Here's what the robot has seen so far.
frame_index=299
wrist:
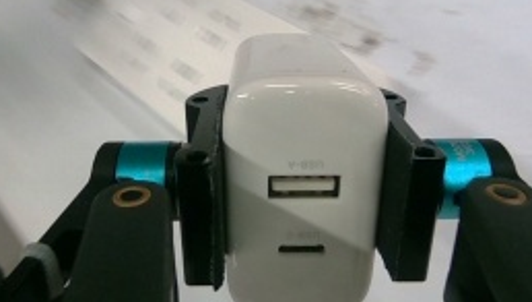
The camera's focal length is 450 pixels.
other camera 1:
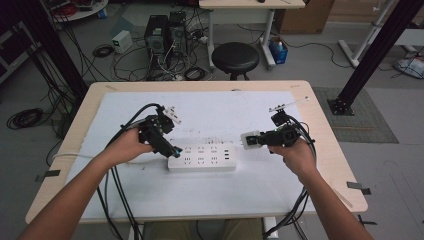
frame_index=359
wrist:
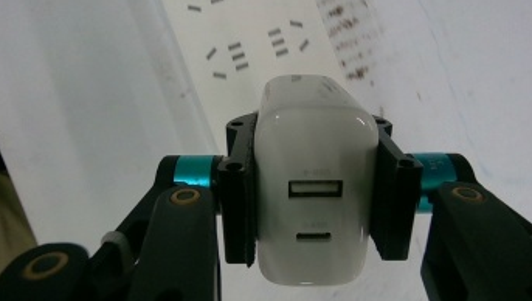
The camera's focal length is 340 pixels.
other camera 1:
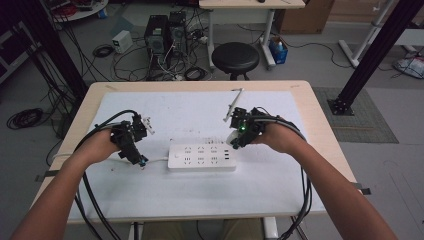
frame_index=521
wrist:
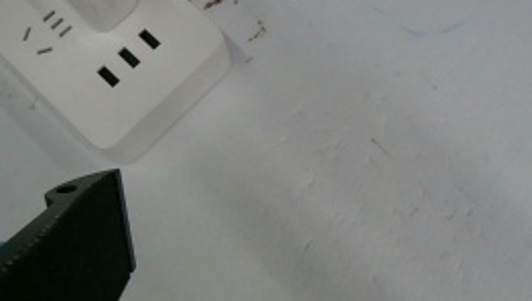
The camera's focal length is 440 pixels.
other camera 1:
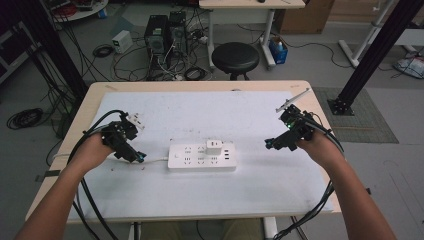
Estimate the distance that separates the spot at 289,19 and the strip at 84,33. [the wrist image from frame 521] 112mm.
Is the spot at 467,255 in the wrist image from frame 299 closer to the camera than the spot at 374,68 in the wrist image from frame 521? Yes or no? Yes.
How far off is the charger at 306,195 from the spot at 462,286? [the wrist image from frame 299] 31mm.
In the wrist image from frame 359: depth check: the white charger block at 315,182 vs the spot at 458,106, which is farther The spot at 458,106.
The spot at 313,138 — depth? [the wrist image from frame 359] 85mm.
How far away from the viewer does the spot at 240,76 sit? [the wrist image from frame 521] 256mm.
